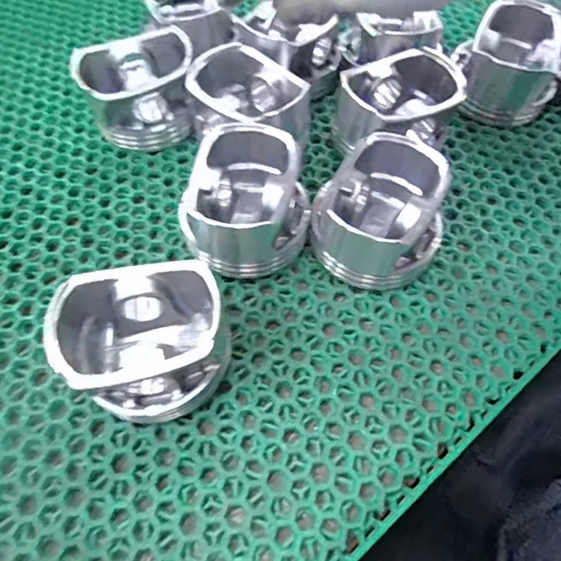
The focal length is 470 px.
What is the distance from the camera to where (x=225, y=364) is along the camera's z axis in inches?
9.68

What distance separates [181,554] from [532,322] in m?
0.215

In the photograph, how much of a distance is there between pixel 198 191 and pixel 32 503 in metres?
0.169

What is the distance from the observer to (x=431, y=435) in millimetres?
230

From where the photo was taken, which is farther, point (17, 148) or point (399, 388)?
point (17, 148)

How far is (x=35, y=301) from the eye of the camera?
0.867 ft

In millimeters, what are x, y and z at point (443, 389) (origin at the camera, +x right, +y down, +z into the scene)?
(85, 57, 244)

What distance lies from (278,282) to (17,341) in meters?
0.145

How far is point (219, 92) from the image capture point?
1.083ft

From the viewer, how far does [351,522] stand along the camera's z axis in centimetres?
21.1

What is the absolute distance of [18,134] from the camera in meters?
0.330

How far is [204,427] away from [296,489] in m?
0.054

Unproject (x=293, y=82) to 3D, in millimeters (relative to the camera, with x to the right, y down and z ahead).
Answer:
(8, -124, 295)

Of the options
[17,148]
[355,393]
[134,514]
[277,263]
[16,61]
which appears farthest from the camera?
[16,61]

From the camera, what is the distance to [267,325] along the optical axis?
0.261 meters

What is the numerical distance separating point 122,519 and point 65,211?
18.5 centimetres

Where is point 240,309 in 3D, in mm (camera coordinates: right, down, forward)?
(-23, 17, 266)

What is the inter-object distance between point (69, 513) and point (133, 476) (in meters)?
0.031

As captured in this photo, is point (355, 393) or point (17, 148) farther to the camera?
point (17, 148)

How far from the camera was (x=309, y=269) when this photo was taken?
0.278 m

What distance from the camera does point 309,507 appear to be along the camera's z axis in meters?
0.215

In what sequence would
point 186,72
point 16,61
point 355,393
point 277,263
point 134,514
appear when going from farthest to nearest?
point 16,61 > point 186,72 > point 277,263 > point 355,393 > point 134,514

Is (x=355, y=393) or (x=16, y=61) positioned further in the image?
(x=16, y=61)
